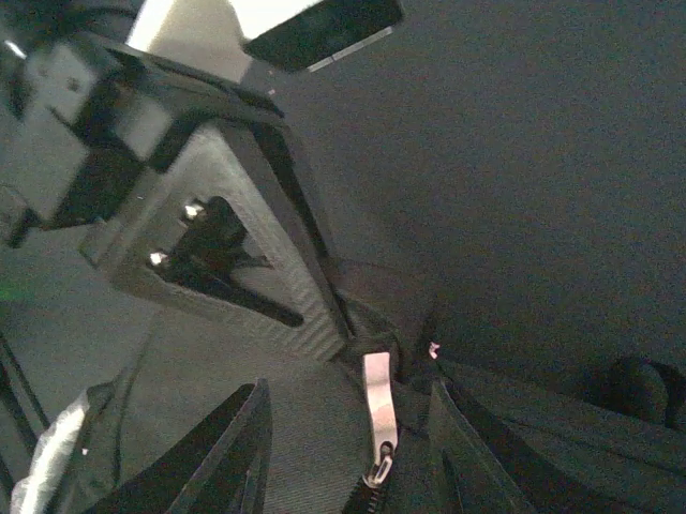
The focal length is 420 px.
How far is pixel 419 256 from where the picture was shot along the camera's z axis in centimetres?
31.2

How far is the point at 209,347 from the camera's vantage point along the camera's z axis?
0.165 metres

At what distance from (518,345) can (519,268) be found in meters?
0.054

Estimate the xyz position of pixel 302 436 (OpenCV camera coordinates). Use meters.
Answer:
(-0.012, 0.059, 0.139)

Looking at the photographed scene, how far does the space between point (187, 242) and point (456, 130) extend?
10.35 inches

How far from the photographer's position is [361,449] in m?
0.132

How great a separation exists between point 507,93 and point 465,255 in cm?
14.1

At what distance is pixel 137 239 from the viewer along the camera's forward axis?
130 millimetres

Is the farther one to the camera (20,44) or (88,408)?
(88,408)

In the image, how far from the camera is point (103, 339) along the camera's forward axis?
33.6 cm

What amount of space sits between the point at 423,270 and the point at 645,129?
200 mm

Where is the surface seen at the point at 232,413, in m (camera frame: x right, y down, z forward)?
(-0.020, 0.030, 0.080)

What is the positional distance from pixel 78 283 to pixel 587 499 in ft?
1.285

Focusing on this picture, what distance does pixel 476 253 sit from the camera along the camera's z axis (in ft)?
1.005

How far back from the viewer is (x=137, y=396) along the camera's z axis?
0.571ft

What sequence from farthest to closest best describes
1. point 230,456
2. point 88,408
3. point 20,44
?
1. point 88,408
2. point 20,44
3. point 230,456

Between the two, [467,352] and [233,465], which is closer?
[233,465]

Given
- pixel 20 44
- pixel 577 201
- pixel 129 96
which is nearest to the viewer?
pixel 129 96

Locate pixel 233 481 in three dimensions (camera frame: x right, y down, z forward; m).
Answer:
(-0.018, 0.038, 0.072)

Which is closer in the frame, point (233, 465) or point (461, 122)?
point (233, 465)

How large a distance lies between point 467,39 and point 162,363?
34.7 centimetres

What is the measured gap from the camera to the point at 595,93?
0.326m

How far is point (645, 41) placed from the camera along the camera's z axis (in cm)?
33.2
